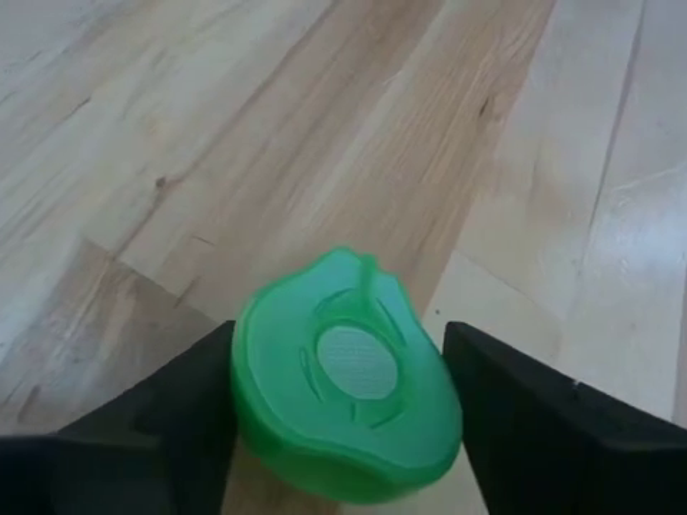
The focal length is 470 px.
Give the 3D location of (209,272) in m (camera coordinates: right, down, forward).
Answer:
(-0.032, 0.004, 0.110)

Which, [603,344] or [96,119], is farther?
[603,344]

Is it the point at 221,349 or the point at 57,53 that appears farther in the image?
the point at 57,53

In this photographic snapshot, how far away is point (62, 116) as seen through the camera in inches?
4.29

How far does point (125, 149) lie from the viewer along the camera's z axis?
112 millimetres

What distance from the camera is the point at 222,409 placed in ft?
0.263

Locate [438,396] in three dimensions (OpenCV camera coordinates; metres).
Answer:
(0.018, 0.026, 0.089)

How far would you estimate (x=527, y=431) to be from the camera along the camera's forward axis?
74mm

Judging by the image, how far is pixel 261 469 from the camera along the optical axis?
99 mm

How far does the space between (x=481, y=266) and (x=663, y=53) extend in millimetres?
160

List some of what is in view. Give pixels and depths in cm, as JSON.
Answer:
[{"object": "green toy fruit", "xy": [341, 379], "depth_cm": 8.4}]

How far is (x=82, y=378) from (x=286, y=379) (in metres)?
0.046

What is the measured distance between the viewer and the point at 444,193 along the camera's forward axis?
0.144m

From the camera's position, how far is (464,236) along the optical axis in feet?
0.465

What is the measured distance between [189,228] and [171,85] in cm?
4.2

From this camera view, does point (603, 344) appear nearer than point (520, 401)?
No

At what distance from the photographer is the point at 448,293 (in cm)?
13.2

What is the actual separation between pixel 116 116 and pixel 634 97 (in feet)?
0.650
